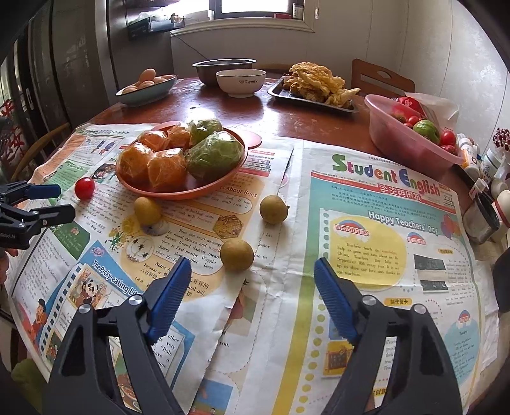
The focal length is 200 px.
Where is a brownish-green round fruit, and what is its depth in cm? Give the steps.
Location: (236, 252)
Endpoints: (228, 239), (244, 270)
Size in the image = √((244 − 228)² + (270 − 239)²) = 35 px
True size ≈ 2.4 cm
Distance = focal length × true size / size in the image = 200 × 2.4 / 35 = 13.7 cm
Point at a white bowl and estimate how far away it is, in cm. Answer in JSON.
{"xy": [238, 82], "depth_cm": 34.1}
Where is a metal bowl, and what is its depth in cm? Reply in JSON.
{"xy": [207, 68], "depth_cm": 40.4}
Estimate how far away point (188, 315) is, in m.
0.112
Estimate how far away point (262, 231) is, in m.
0.160
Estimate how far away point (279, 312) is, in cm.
11.8
